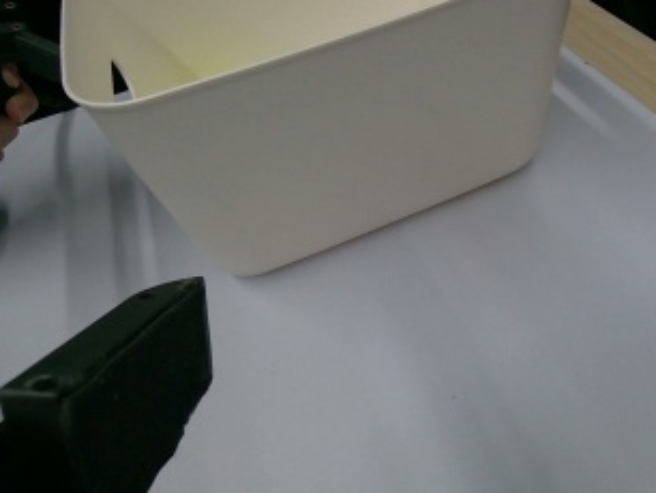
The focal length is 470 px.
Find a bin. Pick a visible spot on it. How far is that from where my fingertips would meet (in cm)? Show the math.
Where the fingertips would meet: at (426, 284), depth: about 11.2 cm
Bin: at (316, 114), depth: about 22.0 cm
Forward = object depth - fingertip depth = 22.0 - 11.2 = 10.8 cm
Right of the fingertips: about -4.3 cm
Down from the fingertips: about -7.4 cm
Total distance = sqrt(forward^2 + right^2 + down^2) = sqrt(10.8^2 + (-4.3)^2 + (-7.4)^2) = 13.8 cm
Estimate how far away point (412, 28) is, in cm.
20.4
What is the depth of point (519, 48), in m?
0.24
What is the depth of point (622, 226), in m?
0.30
